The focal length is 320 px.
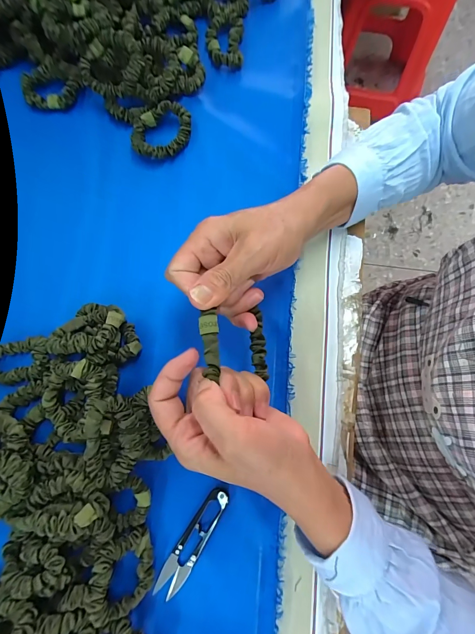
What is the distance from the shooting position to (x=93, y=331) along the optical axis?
0.308m

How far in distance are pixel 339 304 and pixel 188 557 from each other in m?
0.279

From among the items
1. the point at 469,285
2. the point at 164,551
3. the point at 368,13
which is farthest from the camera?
the point at 368,13

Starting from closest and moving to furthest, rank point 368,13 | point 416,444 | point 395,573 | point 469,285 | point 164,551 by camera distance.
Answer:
1. point 395,573
2. point 469,285
3. point 164,551
4. point 416,444
5. point 368,13

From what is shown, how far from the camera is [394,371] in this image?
1.194ft

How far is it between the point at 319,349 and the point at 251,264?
0.438ft

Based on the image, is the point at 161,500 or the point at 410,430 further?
the point at 410,430

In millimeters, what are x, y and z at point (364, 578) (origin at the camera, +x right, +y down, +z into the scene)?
(81, 166, 201)

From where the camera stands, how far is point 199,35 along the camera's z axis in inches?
15.78

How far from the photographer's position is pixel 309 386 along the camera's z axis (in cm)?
31.0

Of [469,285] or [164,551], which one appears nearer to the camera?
[469,285]

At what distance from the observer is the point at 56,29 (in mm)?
334

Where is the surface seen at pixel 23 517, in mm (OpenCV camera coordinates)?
(-168, 158, 248)

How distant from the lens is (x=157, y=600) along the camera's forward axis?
28.0 cm

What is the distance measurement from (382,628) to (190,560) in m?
0.158

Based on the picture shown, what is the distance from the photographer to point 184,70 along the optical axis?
37.6 centimetres

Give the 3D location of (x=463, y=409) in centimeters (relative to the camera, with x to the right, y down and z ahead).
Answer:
(16.6, 6.8, 23.2)

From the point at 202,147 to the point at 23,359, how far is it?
306mm

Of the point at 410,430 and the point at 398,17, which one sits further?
the point at 398,17

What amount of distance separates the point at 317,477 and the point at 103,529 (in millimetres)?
186

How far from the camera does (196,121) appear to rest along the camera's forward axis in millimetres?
372

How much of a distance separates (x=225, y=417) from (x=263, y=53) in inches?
17.64

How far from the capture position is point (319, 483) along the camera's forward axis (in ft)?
0.688
